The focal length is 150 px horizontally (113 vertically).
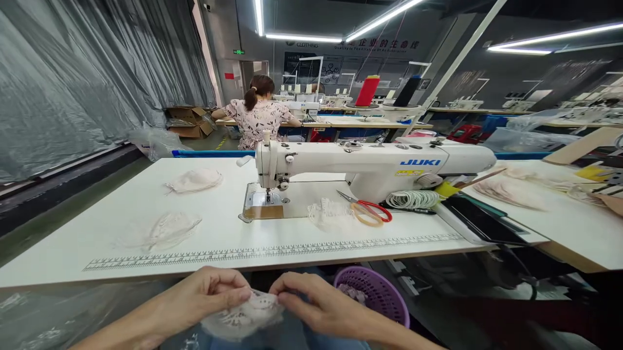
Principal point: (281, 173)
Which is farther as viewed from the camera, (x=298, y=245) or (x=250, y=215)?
(x=250, y=215)

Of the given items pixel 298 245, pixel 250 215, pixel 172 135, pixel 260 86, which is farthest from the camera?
pixel 172 135

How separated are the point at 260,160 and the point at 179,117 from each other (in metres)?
3.090

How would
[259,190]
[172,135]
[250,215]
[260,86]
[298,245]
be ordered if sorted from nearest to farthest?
[298,245]
[250,215]
[259,190]
[260,86]
[172,135]

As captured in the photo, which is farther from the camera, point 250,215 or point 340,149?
point 250,215

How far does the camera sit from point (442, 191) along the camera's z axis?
14.99 inches

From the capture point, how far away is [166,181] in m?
0.481

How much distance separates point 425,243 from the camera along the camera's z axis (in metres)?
0.338

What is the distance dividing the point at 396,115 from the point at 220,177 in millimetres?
2051

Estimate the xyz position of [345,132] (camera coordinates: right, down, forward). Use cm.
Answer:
(79.1, -67.8, 189.0)

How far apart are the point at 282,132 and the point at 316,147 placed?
1.529 metres

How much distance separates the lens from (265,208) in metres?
0.407

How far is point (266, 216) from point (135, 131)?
2.452 m

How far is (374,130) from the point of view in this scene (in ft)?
5.996

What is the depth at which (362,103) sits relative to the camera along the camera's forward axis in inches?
20.31

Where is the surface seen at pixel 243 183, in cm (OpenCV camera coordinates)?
(-12.9, 4.8, 50.7)

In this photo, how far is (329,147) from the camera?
32.0 centimetres

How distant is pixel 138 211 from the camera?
0.371 meters

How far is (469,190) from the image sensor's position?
1.771 ft

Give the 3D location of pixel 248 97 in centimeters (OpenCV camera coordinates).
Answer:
(-22.3, -66.2, 100.0)

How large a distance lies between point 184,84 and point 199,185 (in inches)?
146.91

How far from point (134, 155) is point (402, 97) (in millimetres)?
2724
